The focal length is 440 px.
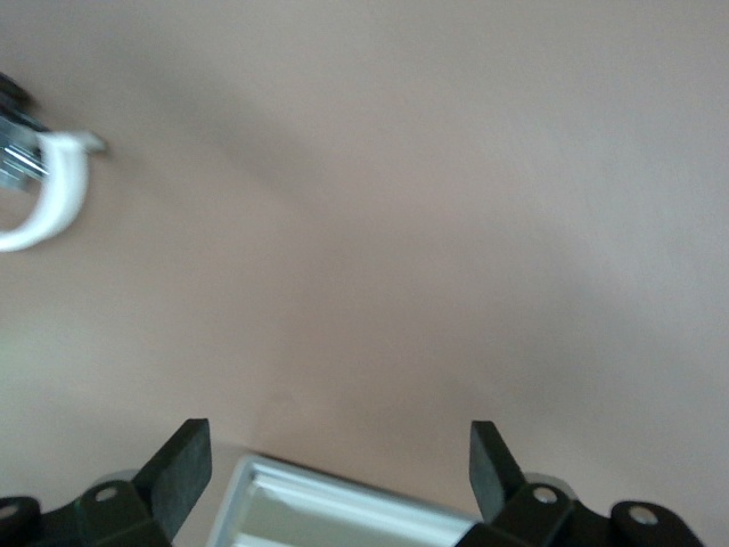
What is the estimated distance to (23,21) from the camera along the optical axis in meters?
0.309

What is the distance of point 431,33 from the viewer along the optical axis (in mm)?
297

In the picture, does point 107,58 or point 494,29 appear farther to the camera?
point 107,58

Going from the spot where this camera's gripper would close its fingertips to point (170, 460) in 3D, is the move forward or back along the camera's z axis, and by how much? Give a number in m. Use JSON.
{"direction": "back", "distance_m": 0.042}

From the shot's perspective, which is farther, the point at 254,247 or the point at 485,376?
the point at 485,376

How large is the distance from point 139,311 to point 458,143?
310 mm

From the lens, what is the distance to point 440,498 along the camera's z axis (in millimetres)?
465

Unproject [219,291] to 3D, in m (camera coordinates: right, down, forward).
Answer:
(-0.129, 0.011, 0.383)

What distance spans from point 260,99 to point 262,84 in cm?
1.0

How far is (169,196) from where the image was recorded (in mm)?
352

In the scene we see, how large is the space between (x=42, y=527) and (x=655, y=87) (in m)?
0.387

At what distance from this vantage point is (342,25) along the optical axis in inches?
11.73

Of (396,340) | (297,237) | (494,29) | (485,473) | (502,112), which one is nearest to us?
(485,473)

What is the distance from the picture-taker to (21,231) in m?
0.356

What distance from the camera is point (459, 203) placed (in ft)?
1.118

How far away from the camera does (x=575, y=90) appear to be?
1.000 ft

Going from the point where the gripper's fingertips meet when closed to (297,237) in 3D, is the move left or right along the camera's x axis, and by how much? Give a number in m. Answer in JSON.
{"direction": "left", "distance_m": 0.047}

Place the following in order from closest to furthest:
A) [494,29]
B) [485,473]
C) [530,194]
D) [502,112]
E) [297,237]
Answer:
[485,473] < [494,29] < [502,112] < [530,194] < [297,237]

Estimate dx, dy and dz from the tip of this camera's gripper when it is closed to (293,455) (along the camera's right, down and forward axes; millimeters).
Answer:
(-67, 120, 288)

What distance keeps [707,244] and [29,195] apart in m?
0.544

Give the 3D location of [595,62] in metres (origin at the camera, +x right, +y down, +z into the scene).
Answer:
(0.154, -0.147, 0.297)

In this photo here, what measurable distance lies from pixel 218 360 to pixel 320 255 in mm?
147

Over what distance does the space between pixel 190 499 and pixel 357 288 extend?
250 millimetres

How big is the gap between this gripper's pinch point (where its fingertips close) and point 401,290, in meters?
0.218

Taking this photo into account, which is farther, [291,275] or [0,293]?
[0,293]

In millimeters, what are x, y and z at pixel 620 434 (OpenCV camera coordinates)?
(241, 150, 418)

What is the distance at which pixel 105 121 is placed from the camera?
332 mm
